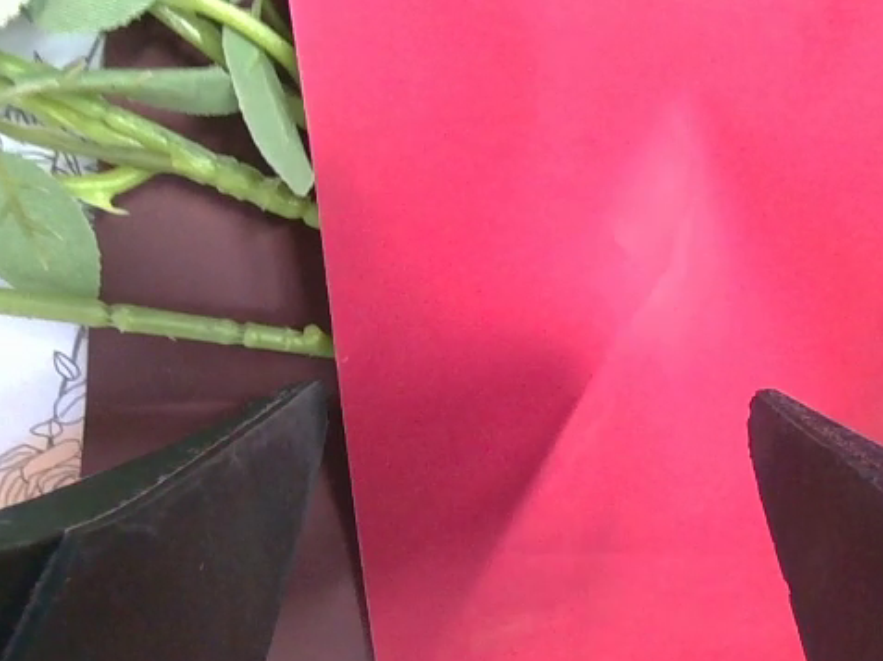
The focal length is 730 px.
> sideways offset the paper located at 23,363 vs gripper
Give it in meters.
left 0.098 meters
